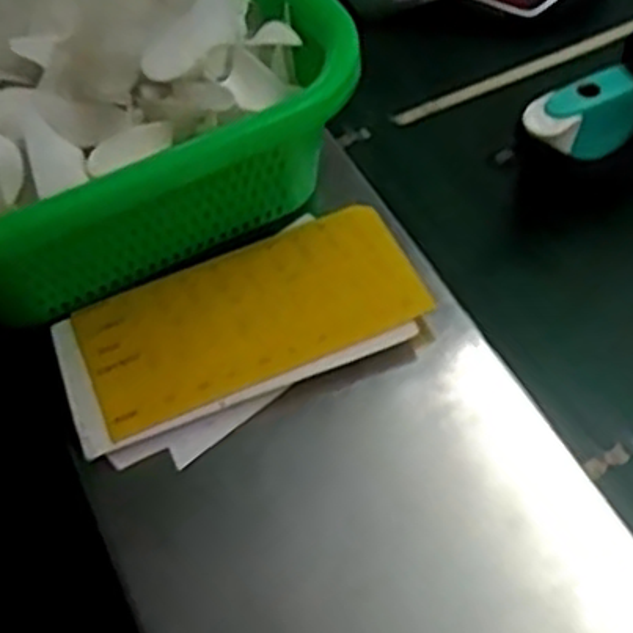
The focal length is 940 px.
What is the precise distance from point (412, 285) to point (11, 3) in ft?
1.013

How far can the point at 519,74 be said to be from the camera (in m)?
0.728

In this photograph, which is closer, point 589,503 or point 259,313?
point 589,503

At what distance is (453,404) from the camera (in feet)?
1.664

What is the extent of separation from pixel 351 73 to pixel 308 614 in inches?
11.36

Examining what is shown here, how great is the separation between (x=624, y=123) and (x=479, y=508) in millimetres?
266

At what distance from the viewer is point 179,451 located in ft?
1.667

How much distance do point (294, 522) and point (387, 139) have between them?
319 mm

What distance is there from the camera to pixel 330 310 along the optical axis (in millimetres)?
534

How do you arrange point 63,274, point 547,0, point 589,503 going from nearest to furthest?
point 589,503
point 63,274
point 547,0

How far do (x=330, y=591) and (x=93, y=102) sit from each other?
11.98 inches

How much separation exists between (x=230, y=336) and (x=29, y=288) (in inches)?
4.32

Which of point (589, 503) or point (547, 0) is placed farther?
point (547, 0)

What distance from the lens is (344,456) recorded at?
49.6 cm

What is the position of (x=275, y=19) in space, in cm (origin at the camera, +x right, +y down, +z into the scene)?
(-2.4, -17.9, 57.9)

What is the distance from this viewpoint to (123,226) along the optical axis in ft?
1.674

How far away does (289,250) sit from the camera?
56.1 centimetres

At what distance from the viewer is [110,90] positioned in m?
0.554

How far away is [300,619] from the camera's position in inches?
17.55

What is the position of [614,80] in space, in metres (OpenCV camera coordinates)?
(0.183, -0.143, 0.565)

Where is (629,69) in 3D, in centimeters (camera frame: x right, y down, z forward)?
(19.1, -15.0, 56.3)

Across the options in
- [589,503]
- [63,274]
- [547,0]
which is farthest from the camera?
[547,0]
